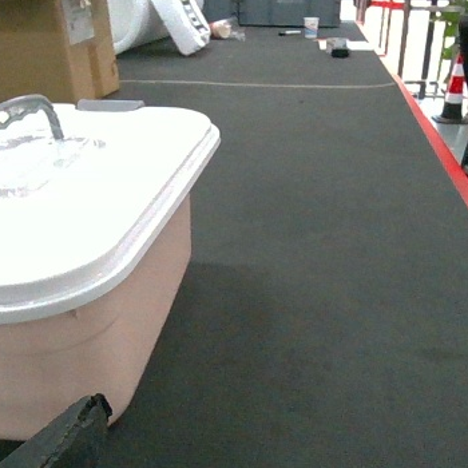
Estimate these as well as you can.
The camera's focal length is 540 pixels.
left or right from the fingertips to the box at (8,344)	left
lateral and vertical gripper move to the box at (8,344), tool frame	left: 0.157 meters, down: 0.106 meters
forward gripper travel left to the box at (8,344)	0.165 meters
